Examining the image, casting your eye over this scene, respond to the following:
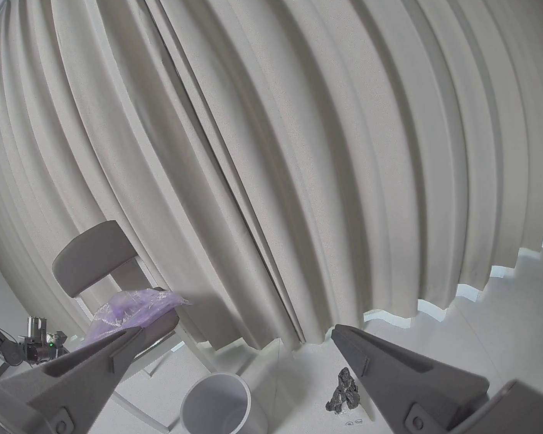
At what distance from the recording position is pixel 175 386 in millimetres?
672

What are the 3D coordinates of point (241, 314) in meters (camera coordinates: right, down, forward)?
(-0.109, 0.381, 0.719)

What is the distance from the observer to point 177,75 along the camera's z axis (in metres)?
0.428

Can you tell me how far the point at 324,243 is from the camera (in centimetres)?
60.7

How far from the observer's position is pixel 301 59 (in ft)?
1.507

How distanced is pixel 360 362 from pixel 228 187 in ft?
1.670

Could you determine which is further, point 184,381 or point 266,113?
point 184,381

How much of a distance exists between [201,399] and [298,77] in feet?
3.270

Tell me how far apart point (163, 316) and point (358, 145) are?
79.4 centimetres

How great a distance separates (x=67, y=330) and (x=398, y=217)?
2436mm

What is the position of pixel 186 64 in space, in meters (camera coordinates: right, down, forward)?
(-0.198, -0.395, 0.407)

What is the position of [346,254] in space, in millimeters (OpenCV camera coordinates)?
(236, 112, 606)

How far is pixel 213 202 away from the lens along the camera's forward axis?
1.968 ft

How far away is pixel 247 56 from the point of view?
46.0cm

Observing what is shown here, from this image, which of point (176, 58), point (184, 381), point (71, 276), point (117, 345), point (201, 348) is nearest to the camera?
point (117, 345)

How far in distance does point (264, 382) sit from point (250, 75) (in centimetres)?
106.9

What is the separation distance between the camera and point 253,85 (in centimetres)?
49.5

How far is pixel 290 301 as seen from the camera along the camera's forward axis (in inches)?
27.00

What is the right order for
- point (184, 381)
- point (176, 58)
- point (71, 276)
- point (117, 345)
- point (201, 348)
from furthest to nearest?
point (201, 348) → point (184, 381) → point (71, 276) → point (176, 58) → point (117, 345)

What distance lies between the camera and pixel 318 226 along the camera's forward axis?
1.935ft

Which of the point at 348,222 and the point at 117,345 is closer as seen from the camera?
the point at 117,345

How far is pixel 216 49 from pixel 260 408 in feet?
3.589

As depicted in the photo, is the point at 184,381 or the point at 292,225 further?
the point at 184,381
